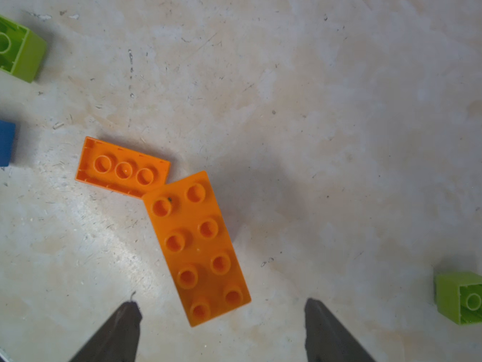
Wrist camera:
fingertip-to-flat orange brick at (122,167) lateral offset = left: 8 cm
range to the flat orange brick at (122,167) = 18 cm
